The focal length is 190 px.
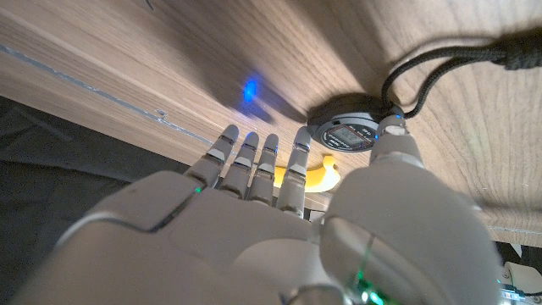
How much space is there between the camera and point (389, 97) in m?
0.134

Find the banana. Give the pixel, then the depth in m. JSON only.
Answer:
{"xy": [313, 177], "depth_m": 0.306}

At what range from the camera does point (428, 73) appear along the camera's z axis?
11.3cm

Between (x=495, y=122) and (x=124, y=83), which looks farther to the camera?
(x=124, y=83)

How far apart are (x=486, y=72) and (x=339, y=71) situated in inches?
3.09

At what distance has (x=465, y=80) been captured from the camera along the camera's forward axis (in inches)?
4.41

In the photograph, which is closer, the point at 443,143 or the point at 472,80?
the point at 472,80

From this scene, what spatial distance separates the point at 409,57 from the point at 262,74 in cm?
9.3

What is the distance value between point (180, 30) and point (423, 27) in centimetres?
13.9

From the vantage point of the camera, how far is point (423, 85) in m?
0.122

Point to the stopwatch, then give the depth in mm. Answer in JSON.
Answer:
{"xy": [347, 133], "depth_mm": 144}

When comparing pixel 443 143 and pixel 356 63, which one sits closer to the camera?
pixel 356 63

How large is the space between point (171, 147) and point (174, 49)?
29.8cm

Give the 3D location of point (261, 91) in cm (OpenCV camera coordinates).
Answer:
(-1.1, -5.4, 16.2)

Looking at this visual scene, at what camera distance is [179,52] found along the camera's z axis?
0.143m

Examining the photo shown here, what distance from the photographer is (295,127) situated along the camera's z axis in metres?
0.205

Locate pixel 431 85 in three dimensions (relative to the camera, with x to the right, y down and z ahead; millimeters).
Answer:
(98, -43, 118)

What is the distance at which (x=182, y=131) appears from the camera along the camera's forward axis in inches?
11.68

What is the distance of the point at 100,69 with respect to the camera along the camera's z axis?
18.7cm
